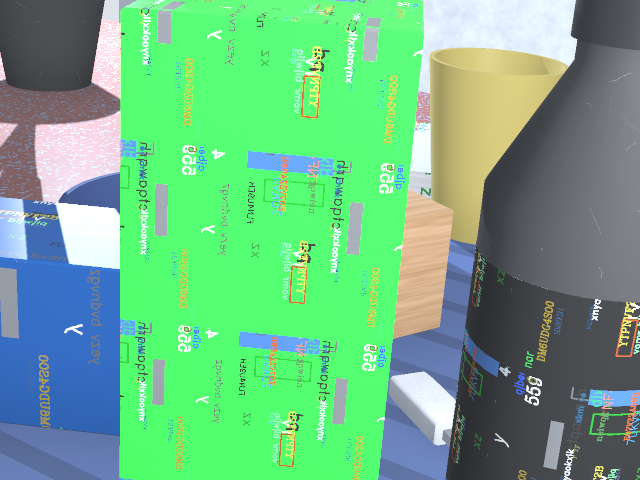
Input: How far would I have to move to get from the cup @ <479, 121> to the point at <398, 446> in a straight line?
Output: 248mm
Input: Determine whether the USB stick @ <425, 404> is located at a distance greater than 210mm from the camera. (Y/N)
Output: Y
Input: Please compare the point at <133, 235> and the cup @ <479, 121> and say which is nearer to the camera.
Output: the point at <133, 235>
Input: what depth is the point at <166, 60> at
Output: 263mm
Input: Figure out the depth difference between the point at <448, 193> and the closer point at <248, 269>
Output: 353mm
Input: Depth of the point at <398, 446> from the viewer?
Output: 416mm
Input: What depth would a depth sensor at the camera report for the point at <210, 81>?
Output: 264mm
Input: Report the depth value at the point at <160, 94>.
Output: 266mm
